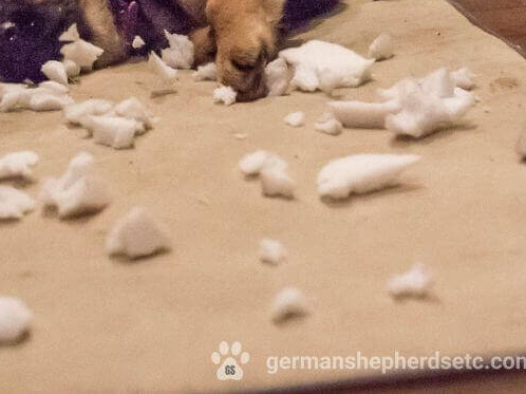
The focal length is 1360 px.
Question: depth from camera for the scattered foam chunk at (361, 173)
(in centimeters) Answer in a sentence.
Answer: The scattered foam chunk at (361, 173) is at a depth of 109.2 cm.

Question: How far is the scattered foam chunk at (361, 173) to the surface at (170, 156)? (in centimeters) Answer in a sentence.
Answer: The straight-line distance between the scattered foam chunk at (361, 173) and the surface at (170, 156) is 17.8 cm.

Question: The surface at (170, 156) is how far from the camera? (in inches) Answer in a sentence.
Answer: The estimated depth of the surface at (170, 156) from the camera is 46.7 in.

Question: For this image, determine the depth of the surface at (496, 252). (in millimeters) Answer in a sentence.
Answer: The surface at (496, 252) lies at roughly 1005 mm from the camera.

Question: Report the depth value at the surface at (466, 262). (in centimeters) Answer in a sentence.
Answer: The surface at (466, 262) appears at a camera distance of 99.8 cm.

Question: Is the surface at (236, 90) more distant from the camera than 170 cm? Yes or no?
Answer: no

